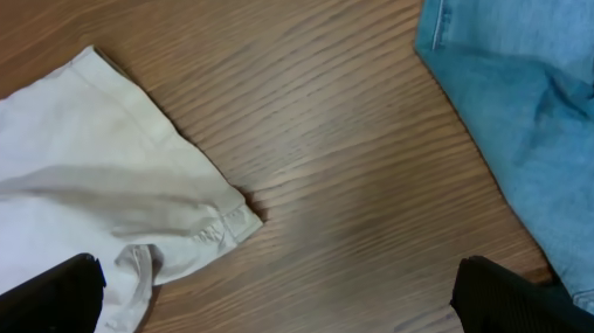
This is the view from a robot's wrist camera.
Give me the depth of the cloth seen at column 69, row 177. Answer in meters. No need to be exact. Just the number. 0.38
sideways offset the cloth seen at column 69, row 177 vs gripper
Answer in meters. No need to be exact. left: 0.21
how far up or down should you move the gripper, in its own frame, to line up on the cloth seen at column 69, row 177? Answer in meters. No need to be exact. down: 0.12
